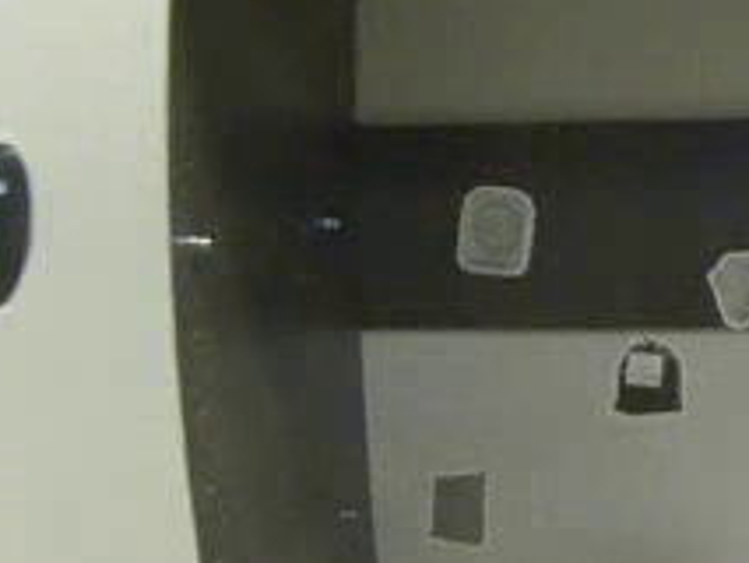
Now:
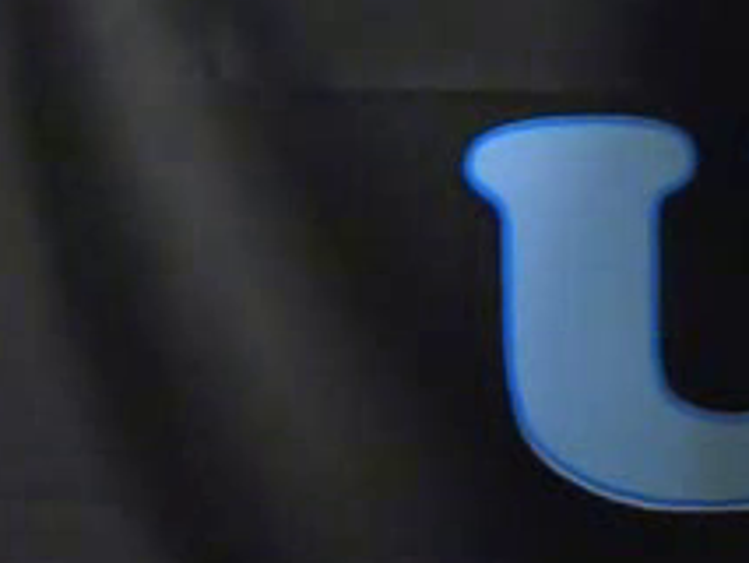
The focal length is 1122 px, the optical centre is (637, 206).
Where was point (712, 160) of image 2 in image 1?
hidden
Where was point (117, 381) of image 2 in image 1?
out of view
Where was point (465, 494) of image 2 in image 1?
hidden
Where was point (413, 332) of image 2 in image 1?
out of view
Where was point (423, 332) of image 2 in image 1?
out of view
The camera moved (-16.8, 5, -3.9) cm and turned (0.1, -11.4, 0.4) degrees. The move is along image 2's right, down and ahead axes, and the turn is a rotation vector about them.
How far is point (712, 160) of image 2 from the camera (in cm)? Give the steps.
Match in image 1: hidden, so can't triangulate
Depth by eye: about 77.3 cm
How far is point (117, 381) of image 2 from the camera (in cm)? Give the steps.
Match in image 1: out of view, so can't triangulate
Depth by eye: about 80.9 cm
